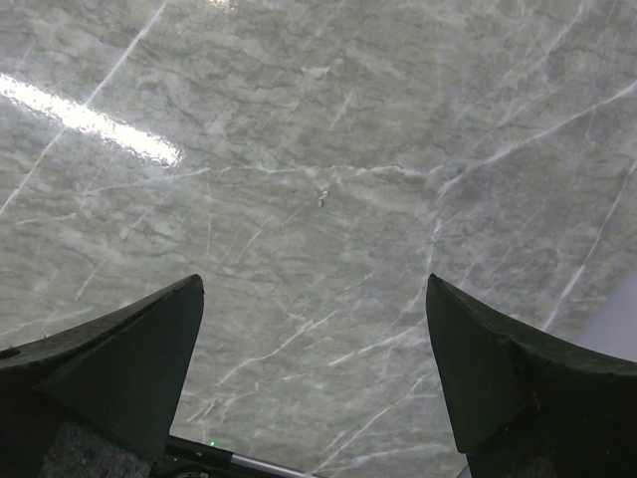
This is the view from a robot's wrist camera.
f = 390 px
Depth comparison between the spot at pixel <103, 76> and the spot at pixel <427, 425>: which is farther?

the spot at pixel <427, 425>

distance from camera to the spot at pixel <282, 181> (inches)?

11.1 inches

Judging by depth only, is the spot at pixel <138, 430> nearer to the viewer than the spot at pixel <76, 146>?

yes

